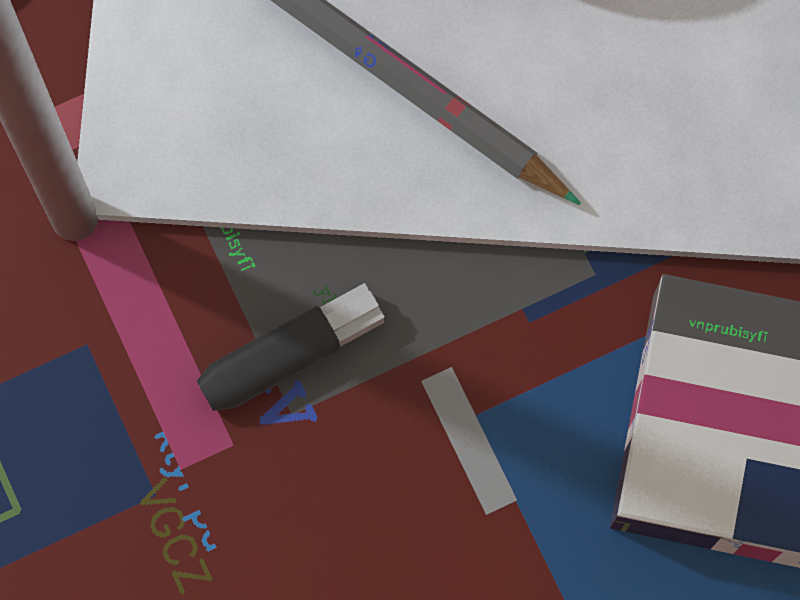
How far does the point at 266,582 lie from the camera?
0.686 metres

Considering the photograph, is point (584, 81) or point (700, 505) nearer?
point (700, 505)

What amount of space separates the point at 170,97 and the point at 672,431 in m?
0.177

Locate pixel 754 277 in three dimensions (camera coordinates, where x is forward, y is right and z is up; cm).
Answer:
(70.8, 10.3, 0.7)

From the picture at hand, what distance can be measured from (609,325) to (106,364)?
0.479 feet

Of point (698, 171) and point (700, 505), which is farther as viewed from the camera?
point (698, 171)

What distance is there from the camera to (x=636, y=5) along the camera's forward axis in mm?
721

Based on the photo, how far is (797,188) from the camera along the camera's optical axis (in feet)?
2.321

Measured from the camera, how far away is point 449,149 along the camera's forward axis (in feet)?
2.328

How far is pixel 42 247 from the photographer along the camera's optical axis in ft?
2.326

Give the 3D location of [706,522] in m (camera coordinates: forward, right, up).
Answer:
(0.664, 0.084, -0.061)

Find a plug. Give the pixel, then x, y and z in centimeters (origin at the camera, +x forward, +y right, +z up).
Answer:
[289, 349], at (69.0, -3.1, -1.4)

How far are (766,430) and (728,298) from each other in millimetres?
39

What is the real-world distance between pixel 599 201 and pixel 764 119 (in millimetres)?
55

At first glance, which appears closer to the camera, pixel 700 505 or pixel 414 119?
pixel 700 505

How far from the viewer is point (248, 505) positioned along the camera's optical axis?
691 millimetres

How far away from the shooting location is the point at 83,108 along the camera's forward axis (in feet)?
2.335

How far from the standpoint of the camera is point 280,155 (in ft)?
2.325
